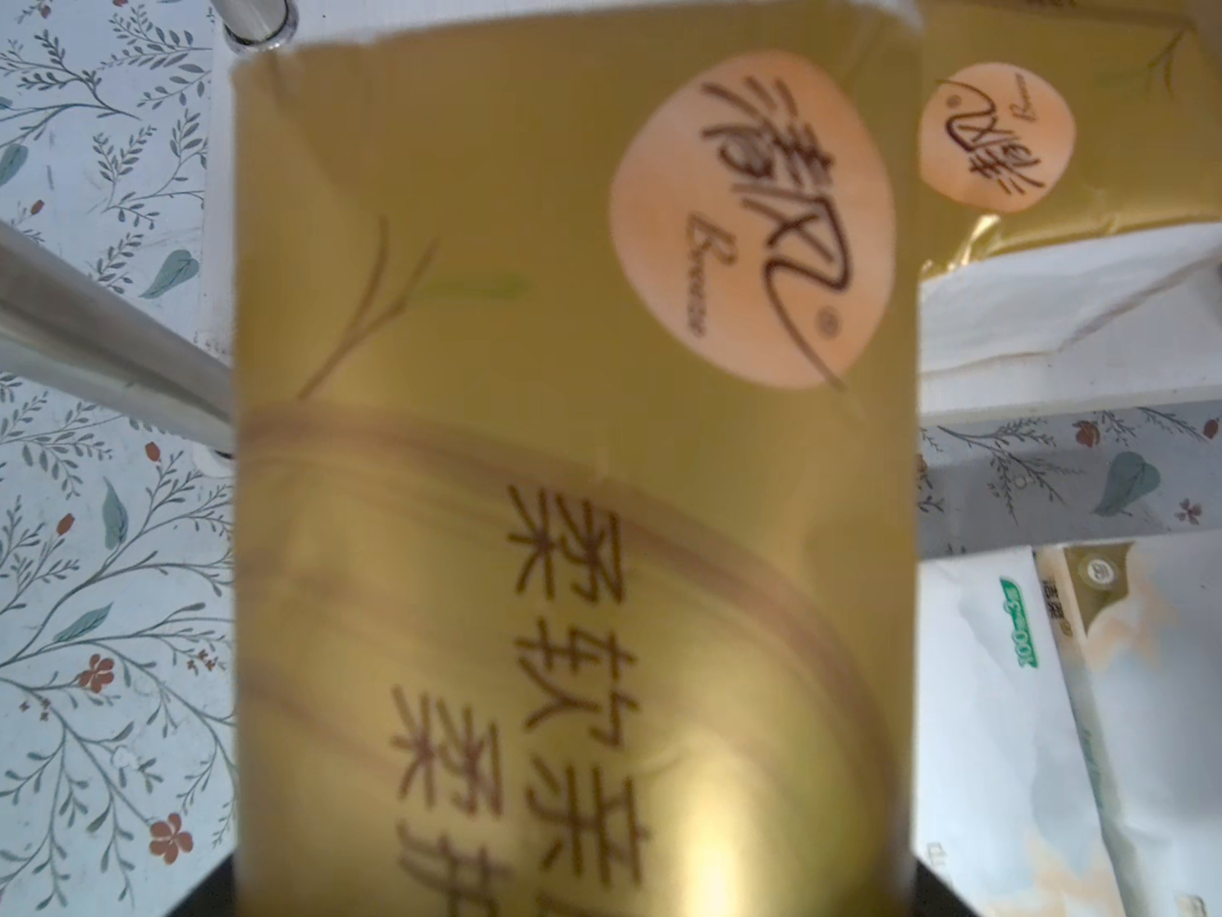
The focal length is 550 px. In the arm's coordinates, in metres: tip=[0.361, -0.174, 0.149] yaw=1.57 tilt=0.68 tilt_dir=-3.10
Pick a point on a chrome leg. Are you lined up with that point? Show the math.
Chrome leg: at (48, 315)
Going straight down, the gripper lands at: (597, 687)
Gap right in the image ≈ -0.112 m
Gap up in the image ≈ 0.088 m
Image right, in the arm's axes = (cos(yaw), sin(yaw)) = (cos(1.57), sin(1.57)) = (0.001, 1.000)
Image up, in the arm's axes = (-sin(yaw), cos(yaw)) = (-1.000, 0.001)
Move = gap right * image right + gap up * image up = -0.112 * (0.001, 1.000) + 0.088 * (-1.000, 0.001) = (-0.088, -0.112) m
Goal = tip + move = (0.361, -0.174) + (-0.088, -0.112) = (0.273, -0.286) m
Distance to move = sqrt((-0.088)^2 + (-0.112)^2) = 0.142 m
Lined up (within 0.02 m)? 0.142 >= 0.02, so no
